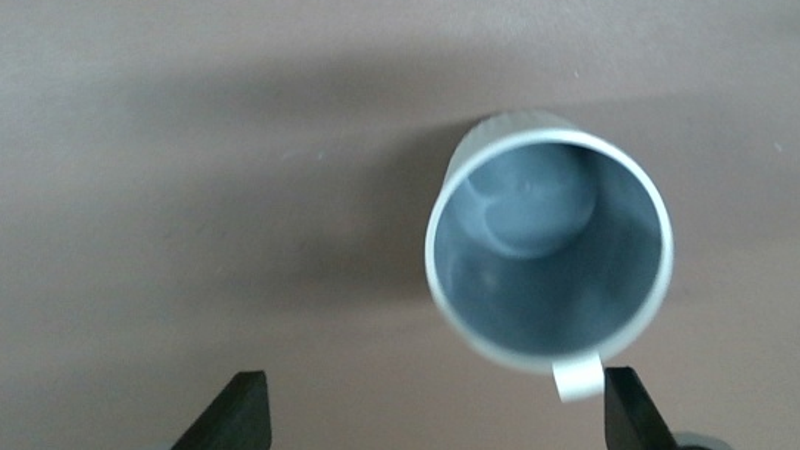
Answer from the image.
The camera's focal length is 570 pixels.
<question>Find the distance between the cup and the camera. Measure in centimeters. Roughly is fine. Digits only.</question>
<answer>29</answer>
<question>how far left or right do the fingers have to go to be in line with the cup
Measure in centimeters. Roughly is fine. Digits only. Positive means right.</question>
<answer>5</answer>
